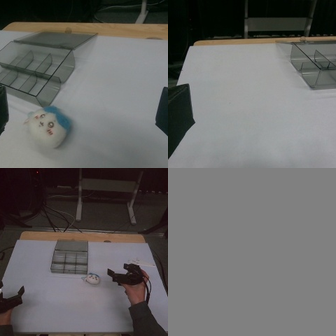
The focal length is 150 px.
[request] Which has more distance from the camera: pixel x=28, y=129 or the toy located at x=47, y=127? Tell me briefly.
[reply] That would be pixel x=28, y=129.
[request] Say whether pixel x=118, y=7 is located less than 1100mm from the camera that shot this.
[reply] no
[request] I'd like the distance from the camera to pixel x=155, y=127. No need to be exact. Tell me briefly.
[reply] It's 221mm away.
[request] Give me the range from the camera to pixel x=73, y=8. No need to be exact. Tell me briefly.
[reply] Somewhere near 1429mm.
[request] Please tell me the depth of pixel x=124, y=95 as seen from the camera. No need to be exact. Tell me briefly.
[reply] Pixel x=124, y=95 sits about 262mm away.
[request] between pixel x=144, y=105 and pixel x=122, y=58 which is further from camera
Tell me briefly.
[reply] Pixel x=122, y=58 is the farther one.
[request] Please determine how far apart the toy located at x=47, y=127 and pixel x=122, y=58 are. No need to be exact. Tell me briefly.
[reply] 206mm
